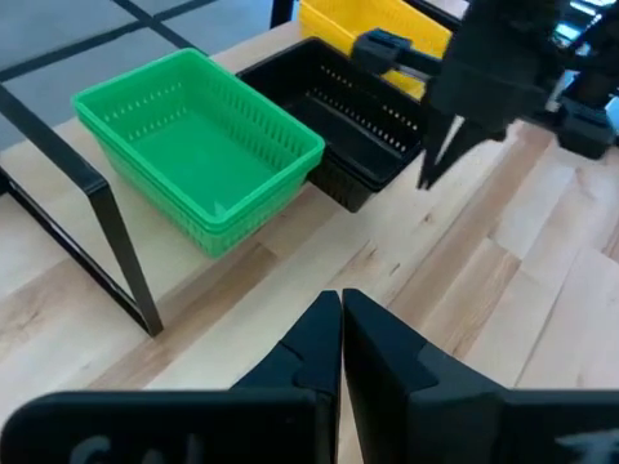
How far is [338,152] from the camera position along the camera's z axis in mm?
349

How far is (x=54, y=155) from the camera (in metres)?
0.182

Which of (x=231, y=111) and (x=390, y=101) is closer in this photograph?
(x=231, y=111)

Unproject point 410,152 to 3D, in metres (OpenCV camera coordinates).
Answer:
(0.090, -0.071, 0.377)

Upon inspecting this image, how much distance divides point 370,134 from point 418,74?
0.416 feet

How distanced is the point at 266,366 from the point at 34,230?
0.371 m

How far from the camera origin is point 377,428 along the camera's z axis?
0.074m

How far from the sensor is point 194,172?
348mm

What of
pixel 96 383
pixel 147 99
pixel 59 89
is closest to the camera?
pixel 96 383

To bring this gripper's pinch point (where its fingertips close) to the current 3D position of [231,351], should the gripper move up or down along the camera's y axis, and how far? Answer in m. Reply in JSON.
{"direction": "down", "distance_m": 0.074}

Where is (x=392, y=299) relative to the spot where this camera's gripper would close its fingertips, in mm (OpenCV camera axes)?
(68, 41, 272)

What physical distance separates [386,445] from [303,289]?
0.994ft

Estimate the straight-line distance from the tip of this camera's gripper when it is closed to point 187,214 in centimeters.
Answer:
18.4

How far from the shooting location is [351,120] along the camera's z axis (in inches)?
17.33

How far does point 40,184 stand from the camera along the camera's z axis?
0.332 meters

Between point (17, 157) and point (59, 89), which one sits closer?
point (17, 157)

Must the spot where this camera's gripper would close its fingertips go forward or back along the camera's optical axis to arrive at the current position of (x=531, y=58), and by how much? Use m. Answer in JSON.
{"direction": "forward", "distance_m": 0.128}

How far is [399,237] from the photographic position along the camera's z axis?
1.393 feet

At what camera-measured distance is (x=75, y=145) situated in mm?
362

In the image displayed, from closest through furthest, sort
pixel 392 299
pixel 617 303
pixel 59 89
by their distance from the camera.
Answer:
pixel 392 299 → pixel 617 303 → pixel 59 89

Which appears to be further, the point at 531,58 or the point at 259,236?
the point at 259,236

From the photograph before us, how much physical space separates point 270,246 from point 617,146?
52.4 cm

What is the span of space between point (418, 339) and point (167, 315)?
29.6cm

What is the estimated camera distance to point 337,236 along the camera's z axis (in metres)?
0.412

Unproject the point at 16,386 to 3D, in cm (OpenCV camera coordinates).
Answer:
(-20.6, 10.8, 28.4)

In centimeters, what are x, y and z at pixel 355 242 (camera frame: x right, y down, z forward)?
(4.5, 1.1, 41.2)

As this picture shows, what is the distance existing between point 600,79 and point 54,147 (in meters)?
0.654
